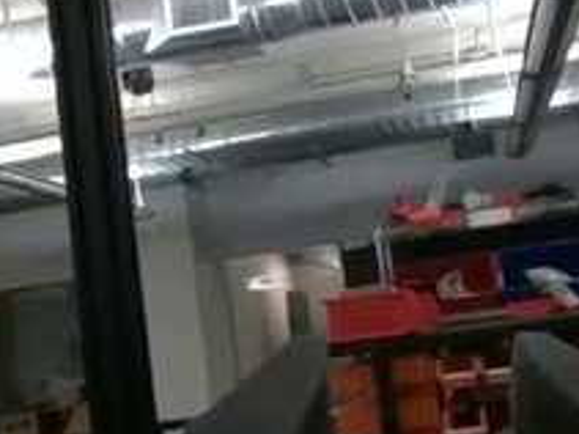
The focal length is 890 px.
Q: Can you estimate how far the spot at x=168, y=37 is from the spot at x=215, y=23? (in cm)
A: 21.5 centimeters
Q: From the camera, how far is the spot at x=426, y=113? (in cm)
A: 491.1 centimeters
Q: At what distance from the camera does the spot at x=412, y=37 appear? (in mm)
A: 4653 millimeters
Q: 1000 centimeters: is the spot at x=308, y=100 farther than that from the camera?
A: no
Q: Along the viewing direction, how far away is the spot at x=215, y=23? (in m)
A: 3.633 meters
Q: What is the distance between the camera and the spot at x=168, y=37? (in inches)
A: 145.7 inches
